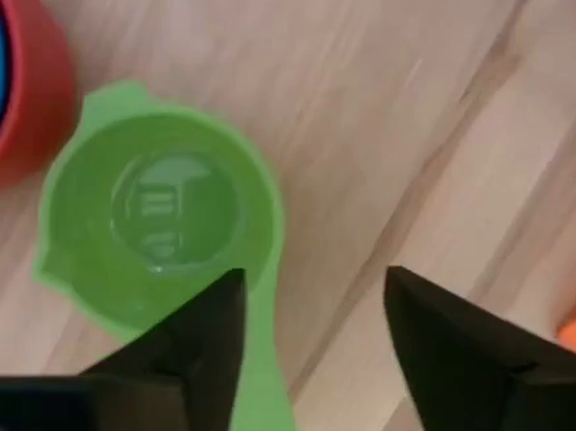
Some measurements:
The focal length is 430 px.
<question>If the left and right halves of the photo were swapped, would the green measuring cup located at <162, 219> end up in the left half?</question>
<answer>no</answer>
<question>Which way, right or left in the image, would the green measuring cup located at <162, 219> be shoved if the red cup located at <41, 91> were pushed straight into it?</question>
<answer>right</answer>
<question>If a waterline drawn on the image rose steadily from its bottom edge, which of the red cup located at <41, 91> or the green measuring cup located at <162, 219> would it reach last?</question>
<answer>the red cup</answer>
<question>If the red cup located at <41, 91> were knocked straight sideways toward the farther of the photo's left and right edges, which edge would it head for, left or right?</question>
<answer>right</answer>
